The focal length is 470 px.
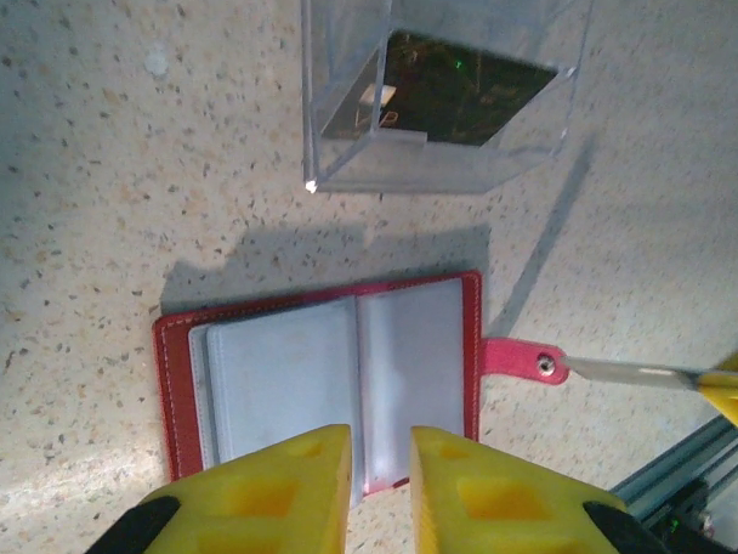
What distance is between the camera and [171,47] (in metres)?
0.157

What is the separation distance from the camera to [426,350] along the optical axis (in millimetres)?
230

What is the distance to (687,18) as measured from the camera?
1.145ft

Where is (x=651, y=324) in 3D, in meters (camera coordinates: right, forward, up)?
(0.231, 0.380, -0.039)

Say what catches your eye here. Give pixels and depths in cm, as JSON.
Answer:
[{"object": "dark card", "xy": [453, 90], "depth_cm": 17.7}]

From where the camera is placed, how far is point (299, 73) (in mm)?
183

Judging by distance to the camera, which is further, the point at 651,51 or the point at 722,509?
the point at 722,509

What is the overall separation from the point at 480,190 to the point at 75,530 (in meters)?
0.221

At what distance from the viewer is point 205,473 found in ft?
0.234

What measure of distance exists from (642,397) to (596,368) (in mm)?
215

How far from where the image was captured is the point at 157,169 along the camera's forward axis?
0.160 metres

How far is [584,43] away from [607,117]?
0.180ft

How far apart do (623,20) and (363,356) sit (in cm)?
28.0

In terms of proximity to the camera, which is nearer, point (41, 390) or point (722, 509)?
point (41, 390)

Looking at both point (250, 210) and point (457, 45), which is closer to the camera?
point (457, 45)

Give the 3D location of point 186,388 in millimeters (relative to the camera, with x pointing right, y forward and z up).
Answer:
(-65, 169, -40)

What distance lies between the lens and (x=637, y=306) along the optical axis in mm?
363

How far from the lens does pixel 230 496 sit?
0.222 ft
